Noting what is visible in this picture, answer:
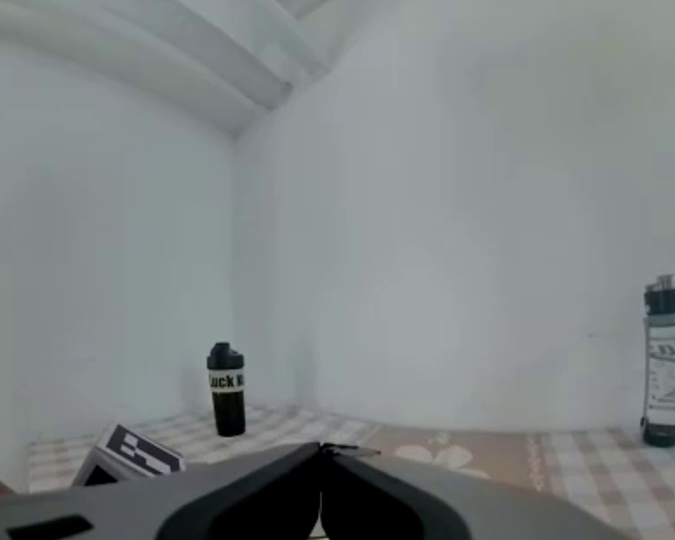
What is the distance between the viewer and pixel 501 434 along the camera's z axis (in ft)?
1.31

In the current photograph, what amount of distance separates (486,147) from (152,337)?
0.99 m

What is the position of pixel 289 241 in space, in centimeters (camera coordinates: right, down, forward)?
(-14.6, -9.0, 79.8)

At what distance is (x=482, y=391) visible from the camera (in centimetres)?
45.6

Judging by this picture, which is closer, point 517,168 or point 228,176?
point 517,168

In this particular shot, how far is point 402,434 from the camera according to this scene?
18.45 inches

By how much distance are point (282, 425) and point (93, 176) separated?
0.89 m

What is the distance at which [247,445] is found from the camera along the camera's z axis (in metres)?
0.44

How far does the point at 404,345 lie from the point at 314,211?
452mm

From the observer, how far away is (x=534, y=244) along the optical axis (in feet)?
1.50

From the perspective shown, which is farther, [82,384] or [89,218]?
[89,218]

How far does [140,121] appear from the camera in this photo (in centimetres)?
73.2

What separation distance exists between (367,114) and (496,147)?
367mm

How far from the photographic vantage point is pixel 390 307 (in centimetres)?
59.5

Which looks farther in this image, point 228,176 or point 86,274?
point 228,176

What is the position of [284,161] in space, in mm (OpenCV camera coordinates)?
(-176, -376, 873)

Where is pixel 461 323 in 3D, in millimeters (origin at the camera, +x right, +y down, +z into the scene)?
(258, 103, 507)

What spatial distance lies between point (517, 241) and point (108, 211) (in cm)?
103.3

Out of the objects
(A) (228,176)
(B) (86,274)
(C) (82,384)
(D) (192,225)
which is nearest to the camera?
(C) (82,384)

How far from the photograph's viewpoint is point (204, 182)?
0.92 metres

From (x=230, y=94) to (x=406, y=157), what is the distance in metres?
0.75

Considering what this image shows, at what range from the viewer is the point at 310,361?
0.69 metres

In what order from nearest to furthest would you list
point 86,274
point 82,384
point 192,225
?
point 82,384, point 86,274, point 192,225
